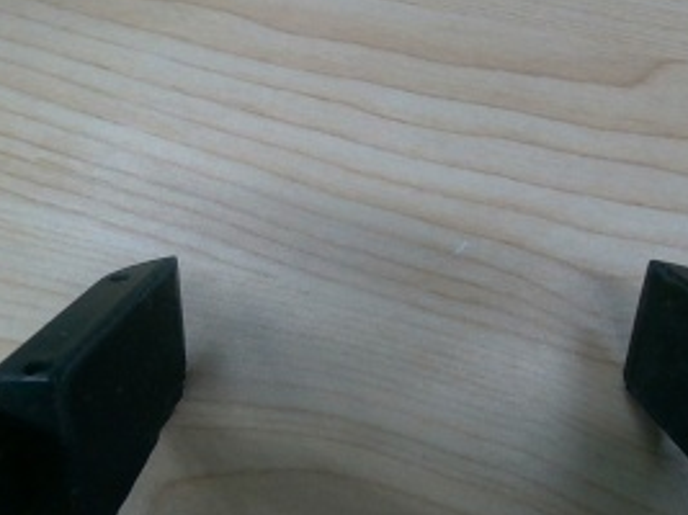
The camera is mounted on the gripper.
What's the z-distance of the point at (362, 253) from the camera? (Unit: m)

approx. 0.11 meters

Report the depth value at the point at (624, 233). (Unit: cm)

approx. 12 centimeters

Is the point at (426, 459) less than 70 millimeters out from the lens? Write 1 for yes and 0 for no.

0

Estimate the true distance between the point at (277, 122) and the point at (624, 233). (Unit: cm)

approx. 8 centimeters

